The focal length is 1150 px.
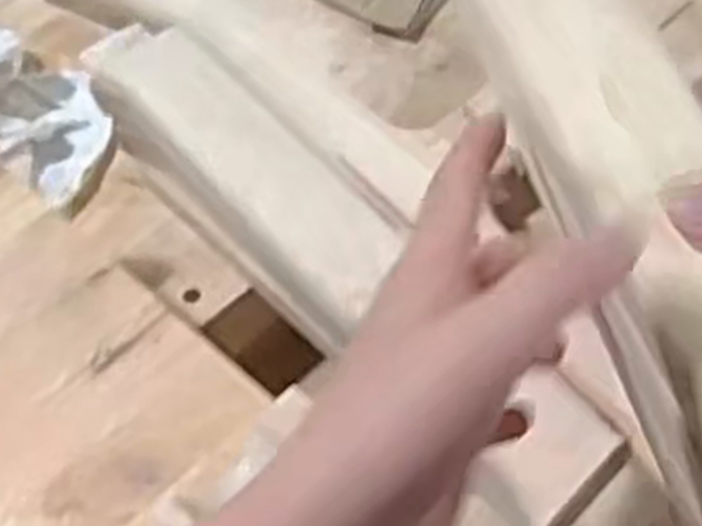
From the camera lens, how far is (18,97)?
894 mm

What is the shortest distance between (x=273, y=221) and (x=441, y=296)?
273 millimetres

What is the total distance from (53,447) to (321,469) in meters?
0.27

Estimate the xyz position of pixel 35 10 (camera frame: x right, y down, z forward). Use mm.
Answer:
(-221, -188, 948)

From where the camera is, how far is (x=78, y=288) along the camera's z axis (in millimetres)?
591

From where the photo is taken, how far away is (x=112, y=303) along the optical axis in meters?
0.58

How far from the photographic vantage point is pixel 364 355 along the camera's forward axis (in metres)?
0.32

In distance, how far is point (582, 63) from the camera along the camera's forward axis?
1.167 feet

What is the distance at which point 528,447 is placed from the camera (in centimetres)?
50.1

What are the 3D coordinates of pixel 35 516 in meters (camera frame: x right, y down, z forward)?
(-0.122, 0.104, 0.526)

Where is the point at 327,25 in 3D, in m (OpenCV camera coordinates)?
(-0.012, -0.178, 0.898)

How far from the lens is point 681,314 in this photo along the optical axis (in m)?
0.34

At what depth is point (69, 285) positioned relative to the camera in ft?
1.95

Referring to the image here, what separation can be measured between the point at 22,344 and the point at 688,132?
346 millimetres

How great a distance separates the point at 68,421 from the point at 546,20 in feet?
0.97

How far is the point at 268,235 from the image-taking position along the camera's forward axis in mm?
593
